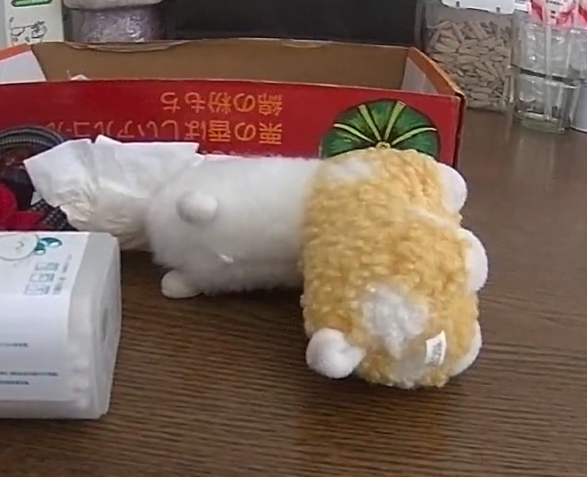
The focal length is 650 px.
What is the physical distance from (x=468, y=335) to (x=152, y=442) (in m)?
0.10

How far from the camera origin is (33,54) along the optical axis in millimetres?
525

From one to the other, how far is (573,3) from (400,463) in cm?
66.5

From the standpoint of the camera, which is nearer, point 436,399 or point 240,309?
point 436,399

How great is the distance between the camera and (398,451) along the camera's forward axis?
177mm

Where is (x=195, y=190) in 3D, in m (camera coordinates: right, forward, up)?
(-0.035, 0.236, 0.018)

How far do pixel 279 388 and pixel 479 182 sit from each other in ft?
0.88

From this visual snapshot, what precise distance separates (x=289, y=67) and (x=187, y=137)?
0.23m

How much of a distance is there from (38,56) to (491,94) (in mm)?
451

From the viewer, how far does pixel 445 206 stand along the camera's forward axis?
0.751 feet

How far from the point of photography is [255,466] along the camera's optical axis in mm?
169

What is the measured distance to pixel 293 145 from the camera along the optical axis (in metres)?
0.32

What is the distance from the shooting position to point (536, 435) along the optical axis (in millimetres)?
187

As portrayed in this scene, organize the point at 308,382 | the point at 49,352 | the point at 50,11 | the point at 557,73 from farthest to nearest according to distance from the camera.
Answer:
1. the point at 50,11
2. the point at 557,73
3. the point at 308,382
4. the point at 49,352

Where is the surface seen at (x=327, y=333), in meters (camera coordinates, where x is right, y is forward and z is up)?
(0.010, 0.184, -0.027)

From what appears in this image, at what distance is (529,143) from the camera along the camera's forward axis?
1.811 feet

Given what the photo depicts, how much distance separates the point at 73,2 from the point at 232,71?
278 millimetres

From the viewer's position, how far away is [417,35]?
661 millimetres

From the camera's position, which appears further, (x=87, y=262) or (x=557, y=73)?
(x=557, y=73)

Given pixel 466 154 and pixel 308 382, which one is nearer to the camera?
pixel 308 382

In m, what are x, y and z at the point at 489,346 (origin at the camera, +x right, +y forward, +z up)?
(0.073, 0.233, -0.038)

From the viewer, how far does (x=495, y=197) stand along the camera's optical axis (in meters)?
0.40

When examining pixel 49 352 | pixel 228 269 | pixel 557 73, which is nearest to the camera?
pixel 49 352
